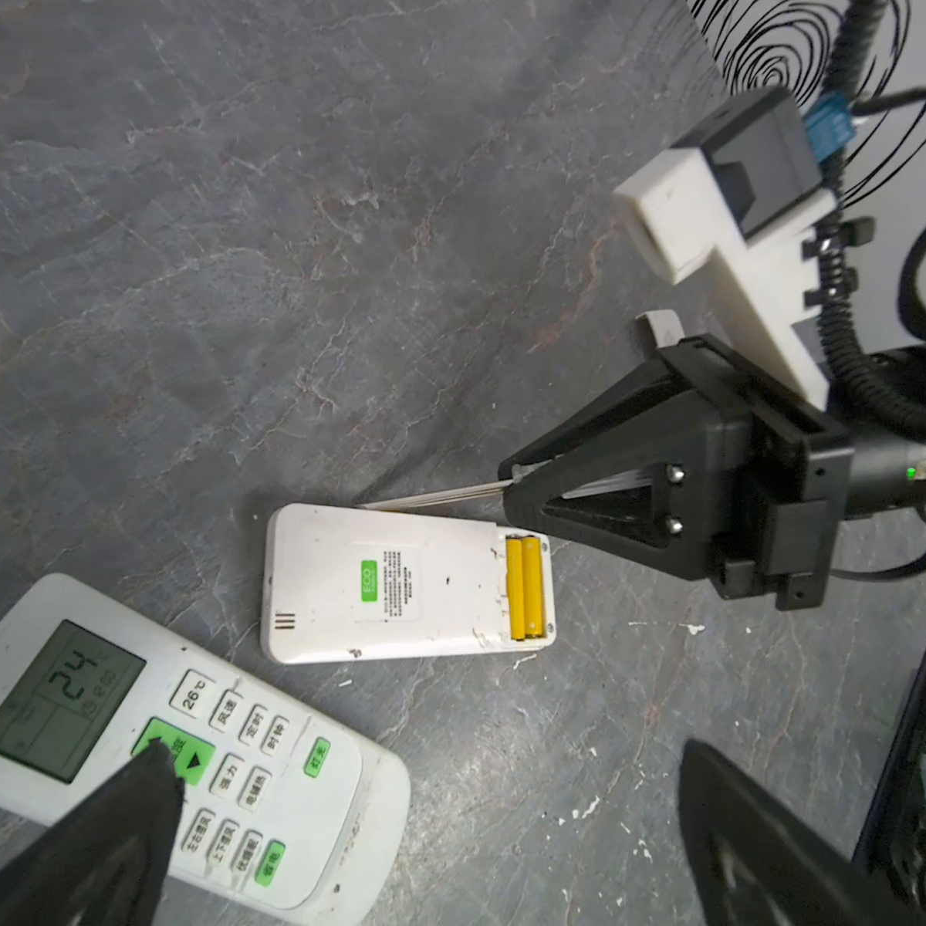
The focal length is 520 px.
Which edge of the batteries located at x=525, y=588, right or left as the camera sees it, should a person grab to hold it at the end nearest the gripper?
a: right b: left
b: left
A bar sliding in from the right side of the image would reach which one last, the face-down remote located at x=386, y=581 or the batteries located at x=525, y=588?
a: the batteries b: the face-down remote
b: the face-down remote
